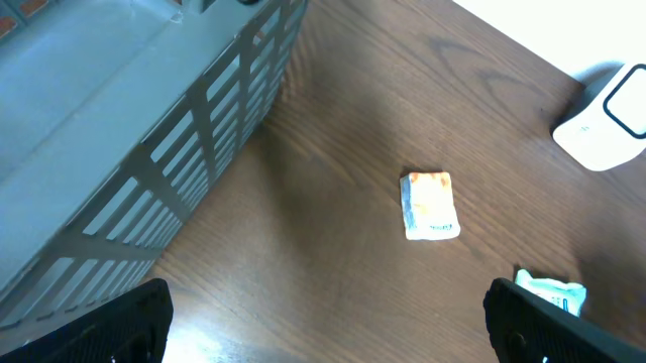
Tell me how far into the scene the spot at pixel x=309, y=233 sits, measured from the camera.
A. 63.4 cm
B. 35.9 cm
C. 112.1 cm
B
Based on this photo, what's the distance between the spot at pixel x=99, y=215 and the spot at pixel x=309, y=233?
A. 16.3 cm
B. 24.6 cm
B
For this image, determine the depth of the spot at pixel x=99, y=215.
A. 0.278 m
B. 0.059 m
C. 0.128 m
C
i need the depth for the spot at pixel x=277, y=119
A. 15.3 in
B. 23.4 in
A
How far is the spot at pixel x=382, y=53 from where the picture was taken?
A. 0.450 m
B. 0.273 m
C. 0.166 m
A
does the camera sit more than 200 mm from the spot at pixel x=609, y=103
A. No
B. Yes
B
